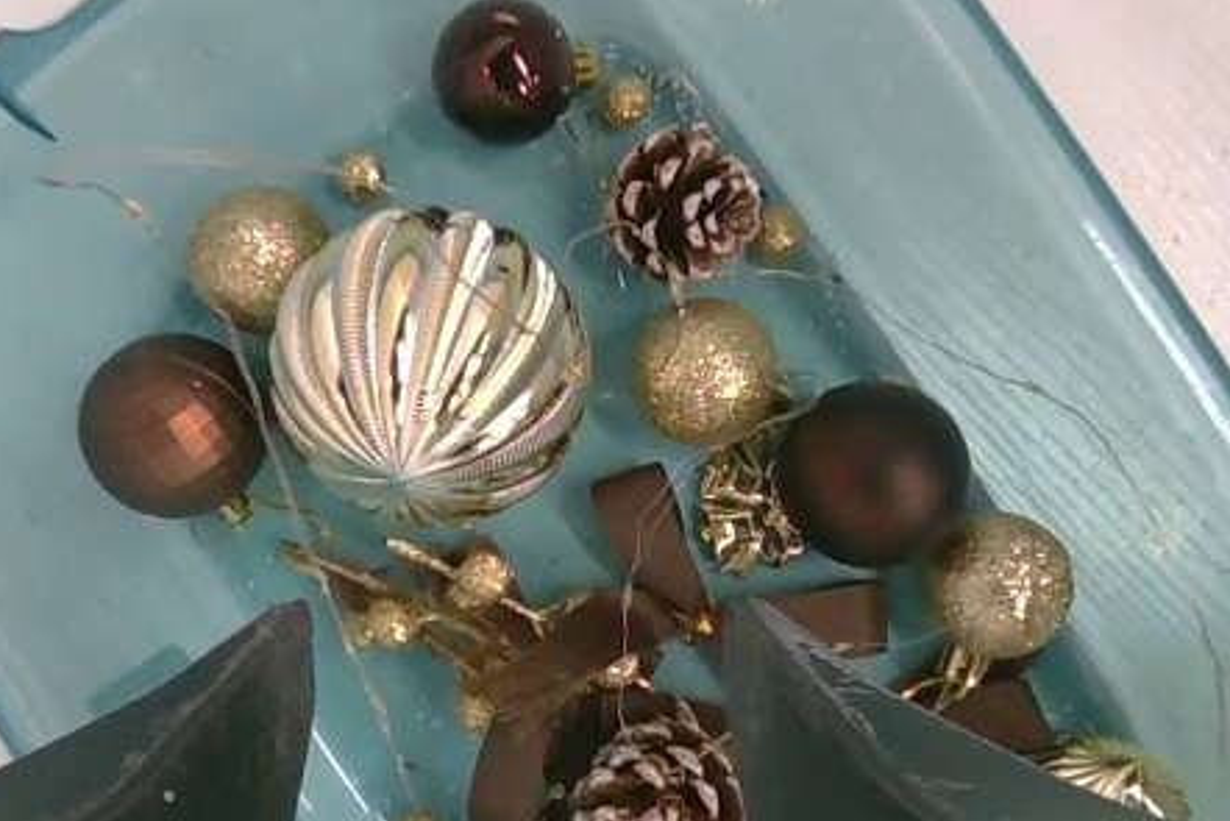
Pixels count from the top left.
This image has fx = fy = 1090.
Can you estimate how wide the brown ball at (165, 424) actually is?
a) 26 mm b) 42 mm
b
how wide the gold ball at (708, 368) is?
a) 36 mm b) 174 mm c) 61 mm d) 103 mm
a
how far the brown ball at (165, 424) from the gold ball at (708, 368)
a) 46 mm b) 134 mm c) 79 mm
b
